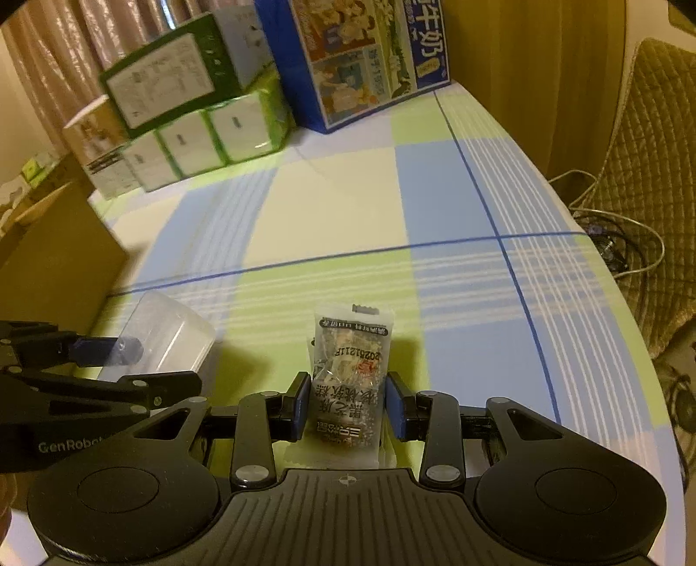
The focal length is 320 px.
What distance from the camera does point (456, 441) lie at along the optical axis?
0.07 meters

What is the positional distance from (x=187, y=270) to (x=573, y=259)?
0.36m

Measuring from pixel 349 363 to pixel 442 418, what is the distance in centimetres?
6.6

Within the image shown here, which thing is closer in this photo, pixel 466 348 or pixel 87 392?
pixel 87 392

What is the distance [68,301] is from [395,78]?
20.83 inches

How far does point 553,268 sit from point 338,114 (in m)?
0.35

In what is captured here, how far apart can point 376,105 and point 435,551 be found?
1.691 ft

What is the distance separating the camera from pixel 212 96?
0.34 metres

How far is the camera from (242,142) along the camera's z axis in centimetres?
39.5

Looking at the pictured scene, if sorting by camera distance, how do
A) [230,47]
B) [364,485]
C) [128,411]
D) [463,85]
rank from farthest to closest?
1. [463,85]
2. [230,47]
3. [128,411]
4. [364,485]

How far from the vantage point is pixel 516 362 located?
0.18 meters

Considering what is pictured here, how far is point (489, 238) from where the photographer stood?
0.25m

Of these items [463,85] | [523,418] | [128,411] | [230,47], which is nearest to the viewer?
[523,418]

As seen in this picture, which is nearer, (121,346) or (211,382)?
(121,346)

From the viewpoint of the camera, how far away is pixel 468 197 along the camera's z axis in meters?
0.28

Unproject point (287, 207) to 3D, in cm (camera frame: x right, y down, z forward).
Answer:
(-6.1, -9.8, 32.7)

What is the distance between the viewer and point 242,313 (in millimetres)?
255

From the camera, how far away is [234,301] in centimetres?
26.5

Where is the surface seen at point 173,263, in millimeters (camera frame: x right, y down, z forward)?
(-188, -41, 317)

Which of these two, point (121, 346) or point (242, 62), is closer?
point (121, 346)

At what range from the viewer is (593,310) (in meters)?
0.19

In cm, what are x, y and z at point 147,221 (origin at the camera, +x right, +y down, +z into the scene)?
(-28.1, -11.3, 39.0)

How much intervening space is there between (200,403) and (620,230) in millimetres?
840
